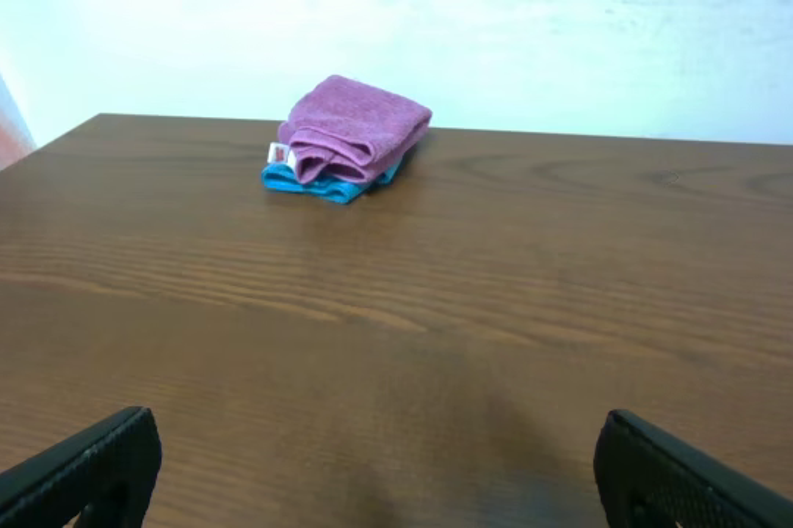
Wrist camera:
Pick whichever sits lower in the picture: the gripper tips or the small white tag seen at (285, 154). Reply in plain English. The gripper tips are lower in the picture.
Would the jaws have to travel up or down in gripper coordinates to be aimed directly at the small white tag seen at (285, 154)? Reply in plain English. Go down.
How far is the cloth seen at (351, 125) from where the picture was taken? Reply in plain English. Maybe 45.5 centimetres.
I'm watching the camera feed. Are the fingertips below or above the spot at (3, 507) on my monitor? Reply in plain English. The fingertips appear above the spot at (3, 507) in the picture.
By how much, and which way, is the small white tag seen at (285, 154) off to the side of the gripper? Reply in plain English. About 8.4 centimetres to the left, I think.
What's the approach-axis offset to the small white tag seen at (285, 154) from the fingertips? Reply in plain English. Estimated 38.3 centimetres.
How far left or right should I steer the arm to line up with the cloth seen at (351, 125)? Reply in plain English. Maybe 2.1 centimetres to the left.
